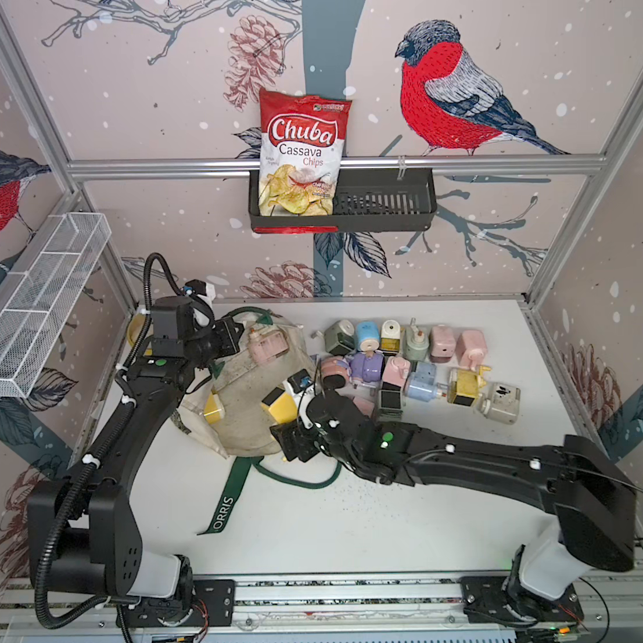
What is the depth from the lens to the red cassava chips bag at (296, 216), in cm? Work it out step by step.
True span: about 15.8 cm
Edge pixels: (259, 216), (332, 216)
Apparent span = 332 - 259 = 73 px
Focal length: about 420 px
Depth = focal length * true span / apparent span = 420 * 15.8 / 73 = 90.9 cm
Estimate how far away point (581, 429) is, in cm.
99.2
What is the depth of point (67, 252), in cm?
89.9
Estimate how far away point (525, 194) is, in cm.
103.0
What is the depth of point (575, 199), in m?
1.027
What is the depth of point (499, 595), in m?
0.745
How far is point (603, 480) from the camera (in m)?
0.463
